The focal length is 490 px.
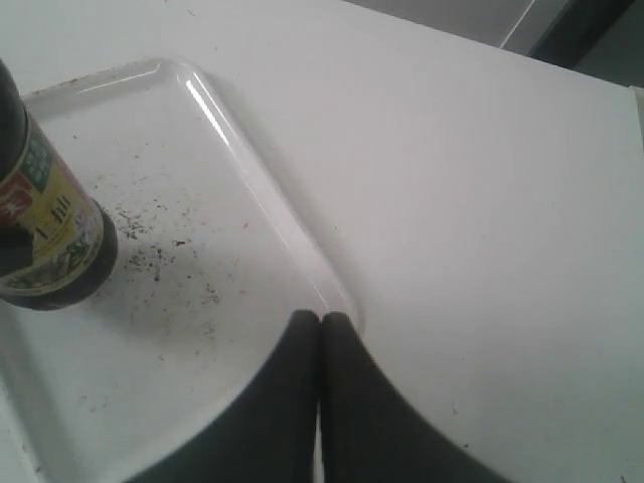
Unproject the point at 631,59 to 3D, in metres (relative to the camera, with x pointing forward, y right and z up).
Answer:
(0.824, 0.512, 0.264)

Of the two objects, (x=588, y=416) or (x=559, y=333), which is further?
(x=559, y=333)

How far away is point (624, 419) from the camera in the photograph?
0.328 metres

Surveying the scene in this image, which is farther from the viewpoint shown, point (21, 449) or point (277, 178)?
point (277, 178)

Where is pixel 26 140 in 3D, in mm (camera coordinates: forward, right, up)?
(173, -101, 28)

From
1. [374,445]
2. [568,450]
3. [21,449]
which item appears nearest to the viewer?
[374,445]

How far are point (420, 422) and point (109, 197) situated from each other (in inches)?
11.77

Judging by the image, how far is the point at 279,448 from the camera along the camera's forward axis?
0.065 metres

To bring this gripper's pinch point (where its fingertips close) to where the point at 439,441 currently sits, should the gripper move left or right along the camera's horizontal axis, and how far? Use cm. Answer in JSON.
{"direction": "right", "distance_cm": 1.7}

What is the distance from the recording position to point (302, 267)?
33.0cm

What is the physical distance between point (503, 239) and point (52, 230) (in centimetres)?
30.0

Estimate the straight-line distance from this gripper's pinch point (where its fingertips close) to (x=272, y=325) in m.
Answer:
0.195

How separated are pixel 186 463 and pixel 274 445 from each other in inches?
0.45

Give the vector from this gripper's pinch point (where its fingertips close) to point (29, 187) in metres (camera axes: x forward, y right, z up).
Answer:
(0.059, -0.104, 0.044)

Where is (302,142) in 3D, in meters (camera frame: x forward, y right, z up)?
(0.380, -0.014, 0.060)

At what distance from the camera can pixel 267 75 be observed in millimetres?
403

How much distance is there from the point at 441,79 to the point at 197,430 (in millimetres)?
337

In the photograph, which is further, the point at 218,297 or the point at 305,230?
the point at 305,230

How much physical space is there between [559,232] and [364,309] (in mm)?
174

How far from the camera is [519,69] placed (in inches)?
18.17

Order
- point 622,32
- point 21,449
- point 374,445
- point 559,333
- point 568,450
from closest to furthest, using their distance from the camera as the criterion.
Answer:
point 374,445
point 21,449
point 568,450
point 559,333
point 622,32

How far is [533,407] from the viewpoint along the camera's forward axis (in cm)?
32.0

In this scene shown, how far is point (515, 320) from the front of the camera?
345 mm

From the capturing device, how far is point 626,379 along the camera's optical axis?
34.1 centimetres

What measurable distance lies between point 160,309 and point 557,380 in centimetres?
26.1

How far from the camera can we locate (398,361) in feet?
1.039

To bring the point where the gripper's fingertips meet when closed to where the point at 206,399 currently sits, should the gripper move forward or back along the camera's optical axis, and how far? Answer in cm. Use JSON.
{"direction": "forward", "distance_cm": 16.4}
